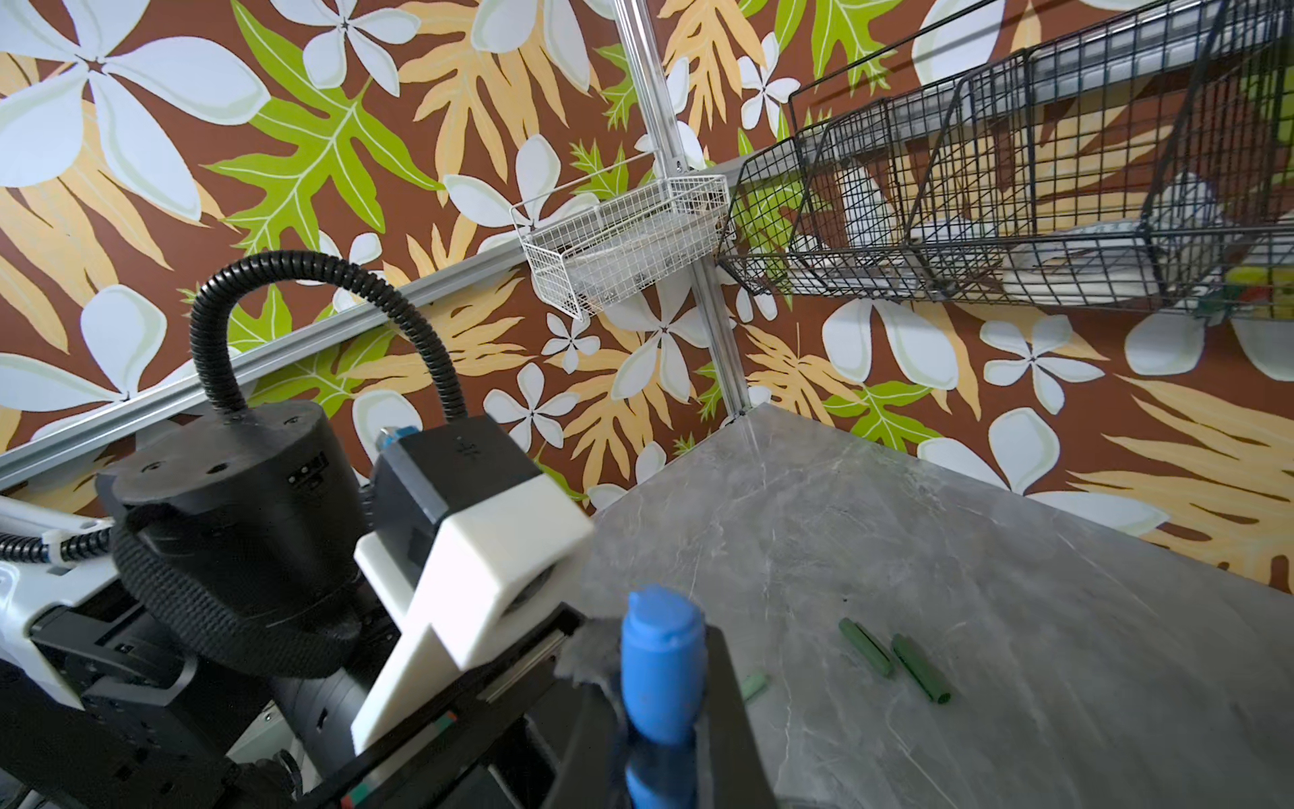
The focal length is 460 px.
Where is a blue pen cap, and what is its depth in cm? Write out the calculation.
Location: (662, 630)
Edges: (621, 665), (706, 665)
Apparent size = 706 - 621 = 85 px
Real size: about 1.4 cm
Distance = focal length * real size / apparent size = 460 * 1.4 / 85 = 7.6 cm
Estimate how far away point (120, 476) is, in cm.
14.4
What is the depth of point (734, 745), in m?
0.065
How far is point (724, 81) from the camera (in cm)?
59.5
